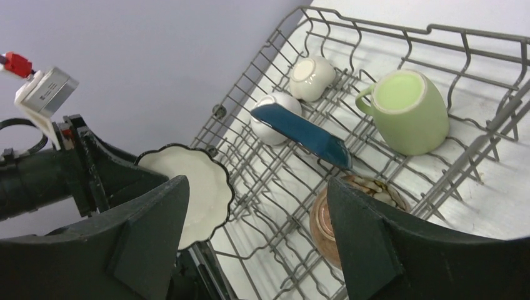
Please state how far the dish rack seen at column 472, row 60 has to travel left/right, up/down and forward/back, in directions relative to the camera, to get to the blue dish seen at column 322, row 144. 21.6 centimetres to the left, 11.5 centimetres down, 4.7 centimetres back.
In the image, does the dish rack seen at column 472, row 60 appear up or down from the light green mug? Up.
Considering only straight-line distance, is the white scalloped bowl seen at column 177, row 160 more than 17 centimetres from the gripper's fingertips? Yes.
Horizontally, relative to the blue dish seen at column 322, row 144, is the light green mug left or right in the picture? Right.
From the camera's view, to reach the brown bowl seen at column 370, row 185, which way must the dish rack seen at column 472, row 60 travel horizontally? Left.
